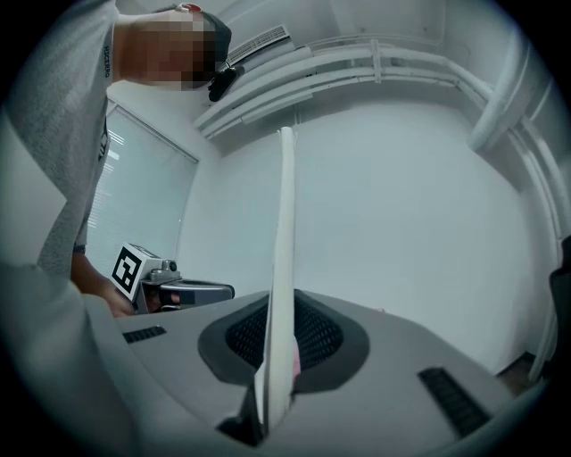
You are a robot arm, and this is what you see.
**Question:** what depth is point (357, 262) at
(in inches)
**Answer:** Point (357, 262) appears at a camera distance of 25.9 in.

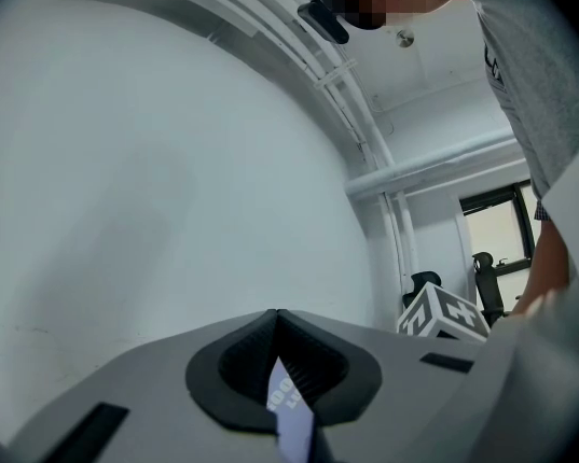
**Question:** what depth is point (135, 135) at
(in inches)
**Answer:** Point (135, 135) appears at a camera distance of 10.9 in.

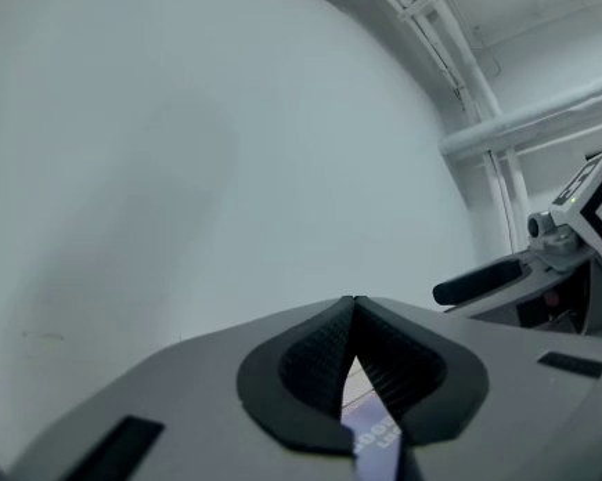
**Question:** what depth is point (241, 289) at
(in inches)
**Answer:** Point (241, 289) appears at a camera distance of 15.7 in.

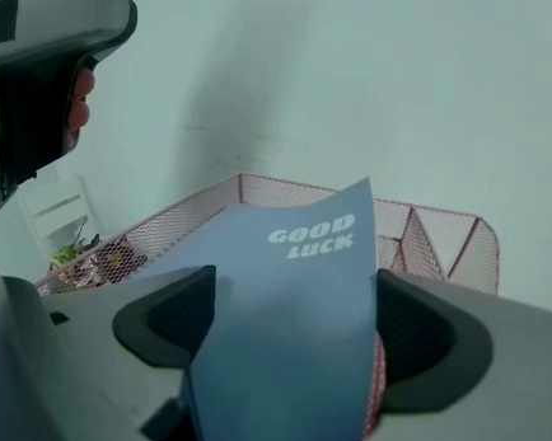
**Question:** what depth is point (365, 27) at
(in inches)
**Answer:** Point (365, 27) appears at a camera distance of 7.9 in.

